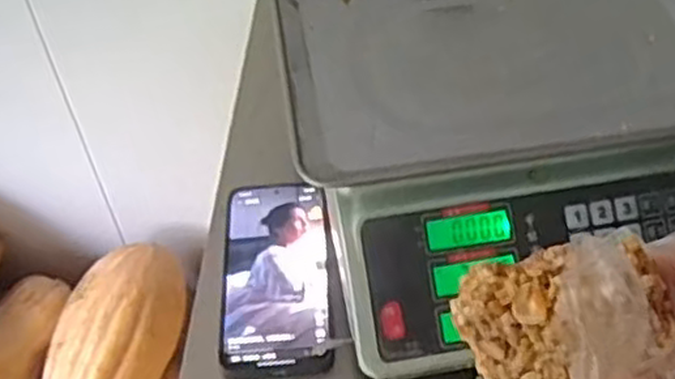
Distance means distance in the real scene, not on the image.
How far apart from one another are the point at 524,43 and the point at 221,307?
302 millimetres

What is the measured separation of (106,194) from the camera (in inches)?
48.13

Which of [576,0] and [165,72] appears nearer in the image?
[576,0]

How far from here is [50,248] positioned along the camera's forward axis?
1281 millimetres

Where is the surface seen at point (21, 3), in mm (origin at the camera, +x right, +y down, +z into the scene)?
(-376, -222, 958)

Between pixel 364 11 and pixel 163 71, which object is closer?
pixel 364 11

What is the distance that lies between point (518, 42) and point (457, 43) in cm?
4.7

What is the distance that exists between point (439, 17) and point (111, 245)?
0.829m

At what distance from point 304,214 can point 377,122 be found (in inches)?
4.98

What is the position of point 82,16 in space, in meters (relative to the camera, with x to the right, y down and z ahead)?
(-0.311, -0.212, 0.980)

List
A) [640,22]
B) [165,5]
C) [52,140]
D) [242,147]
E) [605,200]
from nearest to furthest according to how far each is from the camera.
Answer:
[605,200]
[640,22]
[242,147]
[165,5]
[52,140]

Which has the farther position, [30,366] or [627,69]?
[30,366]

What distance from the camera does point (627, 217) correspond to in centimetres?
53.7

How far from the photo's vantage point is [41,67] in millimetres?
1036

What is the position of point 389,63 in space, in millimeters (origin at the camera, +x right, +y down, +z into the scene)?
(39, -94, 589)

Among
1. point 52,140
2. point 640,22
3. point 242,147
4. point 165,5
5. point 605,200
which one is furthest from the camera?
point 52,140

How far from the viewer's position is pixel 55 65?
40.59 inches

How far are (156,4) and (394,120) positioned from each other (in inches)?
21.21

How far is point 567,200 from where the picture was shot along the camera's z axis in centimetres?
53.5

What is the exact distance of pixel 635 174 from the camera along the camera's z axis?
1.779ft

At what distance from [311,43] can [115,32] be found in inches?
19.40

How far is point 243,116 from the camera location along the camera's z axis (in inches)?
28.46

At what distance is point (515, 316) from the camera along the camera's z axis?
0.819 ft
